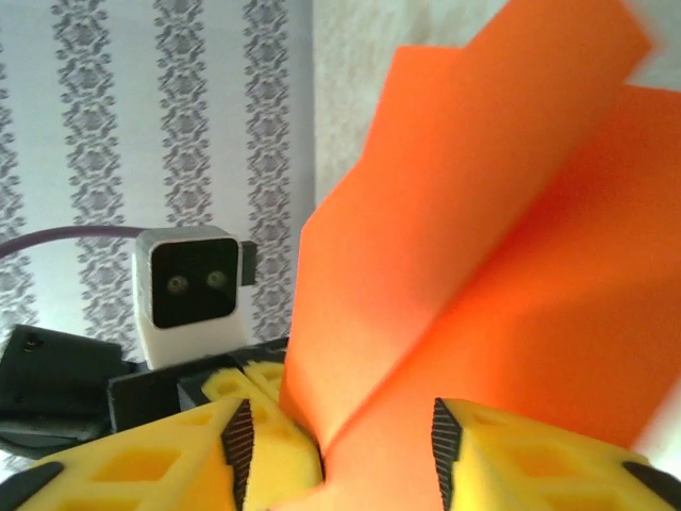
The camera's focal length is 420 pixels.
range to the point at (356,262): 12.1 cm
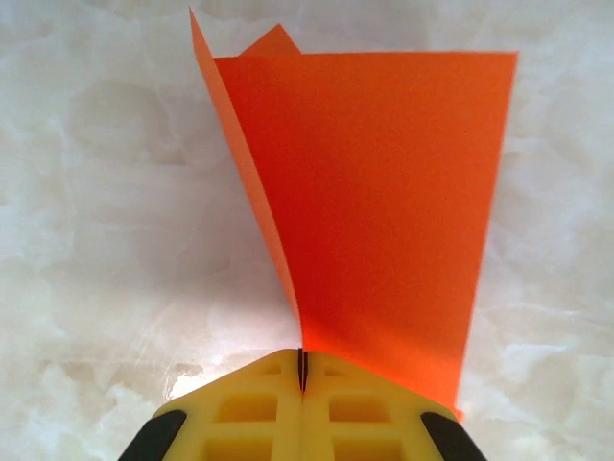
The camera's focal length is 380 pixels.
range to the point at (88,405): 12.4 cm
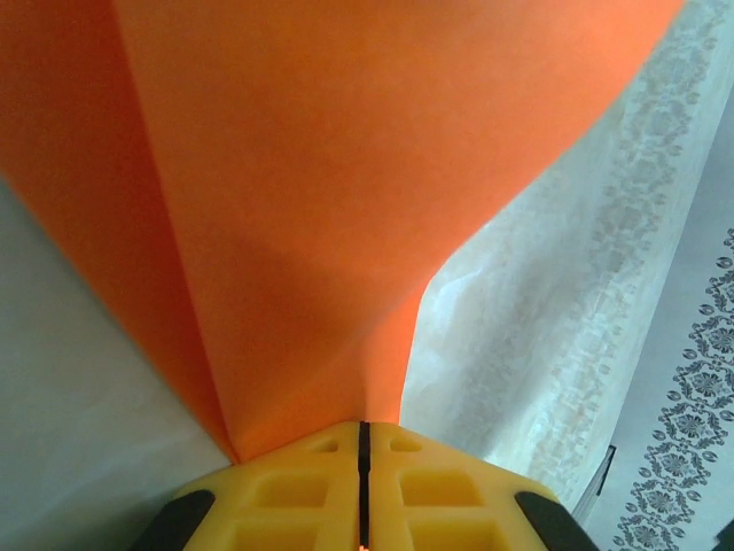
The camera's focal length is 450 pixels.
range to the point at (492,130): 9.7 cm
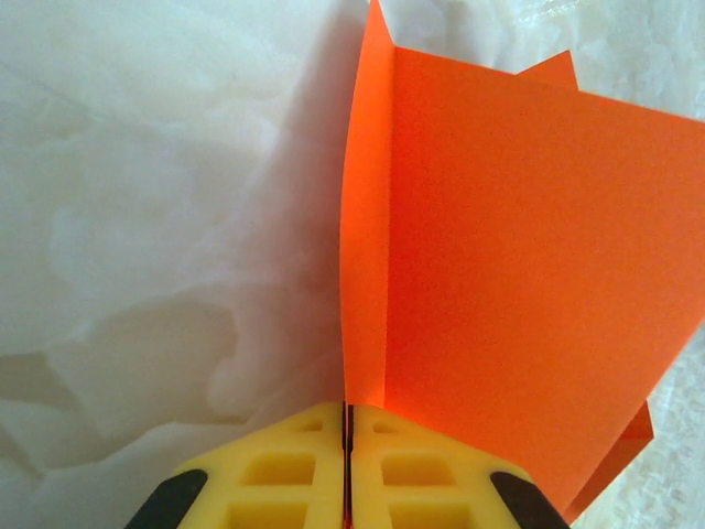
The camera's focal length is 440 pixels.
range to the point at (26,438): 6.6 cm
